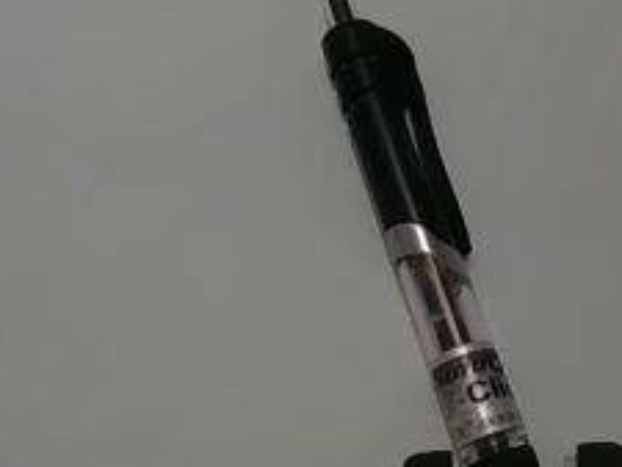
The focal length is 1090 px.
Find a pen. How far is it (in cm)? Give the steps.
Location: (374, 73)
Opposite edges: (424, 354), (487, 334)
Size in the image = sqrt((487 - 424)^2 + (354 - 334)^2) = 66 px
Physical size ≈ 1.2 cm
Distance from the camera = focal length * physical size / size in the image = 1090 * 1.2 / 66 = 19.8 cm
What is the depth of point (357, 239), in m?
0.209
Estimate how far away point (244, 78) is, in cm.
21.7
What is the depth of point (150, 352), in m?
0.198
